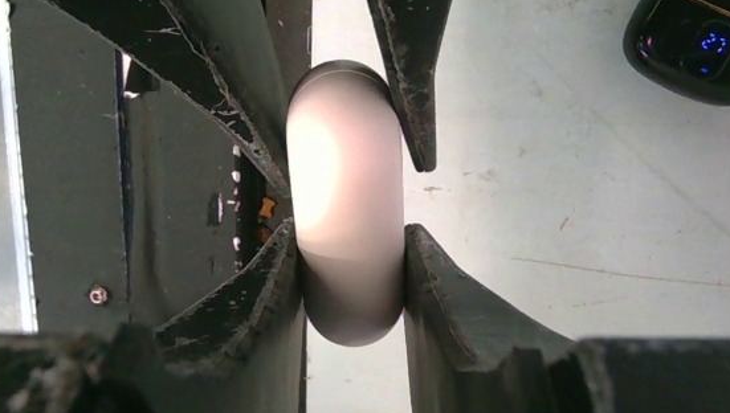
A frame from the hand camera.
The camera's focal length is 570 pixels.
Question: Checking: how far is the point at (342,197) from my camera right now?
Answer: I'd say 0.113 metres.

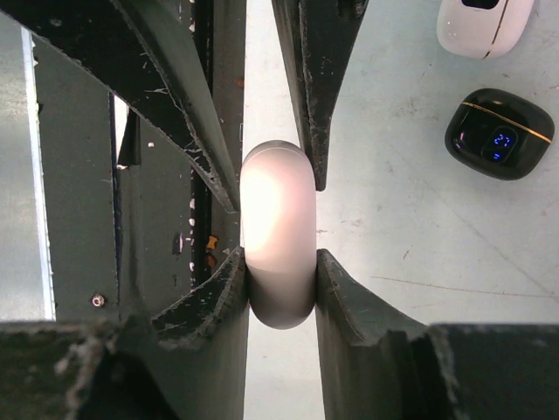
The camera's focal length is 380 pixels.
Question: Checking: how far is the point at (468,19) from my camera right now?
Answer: I'd say 0.196 metres.

